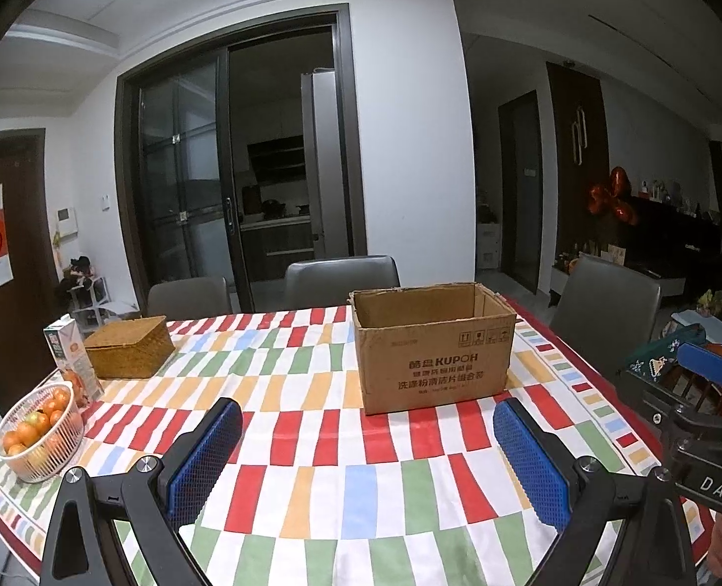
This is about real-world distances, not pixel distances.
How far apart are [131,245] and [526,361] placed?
2134 millimetres

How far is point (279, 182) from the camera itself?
11.653ft

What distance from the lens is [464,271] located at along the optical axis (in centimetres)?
162.7

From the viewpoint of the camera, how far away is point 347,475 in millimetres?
332

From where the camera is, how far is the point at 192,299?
3.008 feet

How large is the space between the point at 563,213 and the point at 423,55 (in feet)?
5.972

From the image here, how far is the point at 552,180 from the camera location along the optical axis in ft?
7.224

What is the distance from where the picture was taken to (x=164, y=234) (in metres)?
1.653

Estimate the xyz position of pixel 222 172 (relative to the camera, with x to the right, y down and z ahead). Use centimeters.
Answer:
(-78.5, -69.4, 151.8)

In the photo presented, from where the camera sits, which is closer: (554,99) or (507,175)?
(554,99)

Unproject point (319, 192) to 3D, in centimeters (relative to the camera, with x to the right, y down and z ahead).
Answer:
(-24.5, -59.1, 171.7)

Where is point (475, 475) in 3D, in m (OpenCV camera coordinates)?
(0.141, 0.223, 0.308)

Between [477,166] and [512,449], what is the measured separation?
430.8 centimetres

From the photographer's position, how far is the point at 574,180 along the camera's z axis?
6.764ft

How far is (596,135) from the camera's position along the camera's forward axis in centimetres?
187.9

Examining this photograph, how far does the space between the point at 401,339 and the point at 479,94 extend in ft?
12.918

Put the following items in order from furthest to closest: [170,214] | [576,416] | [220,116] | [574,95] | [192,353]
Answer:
[574,95], [170,214], [220,116], [192,353], [576,416]

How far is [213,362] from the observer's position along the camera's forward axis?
2.030 ft

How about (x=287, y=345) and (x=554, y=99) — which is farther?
(x=554, y=99)

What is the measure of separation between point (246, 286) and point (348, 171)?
0.889m

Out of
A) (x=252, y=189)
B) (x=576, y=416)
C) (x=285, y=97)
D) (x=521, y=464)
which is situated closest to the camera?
(x=521, y=464)

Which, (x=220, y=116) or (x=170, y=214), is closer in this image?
(x=220, y=116)

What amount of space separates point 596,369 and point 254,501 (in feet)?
3.060
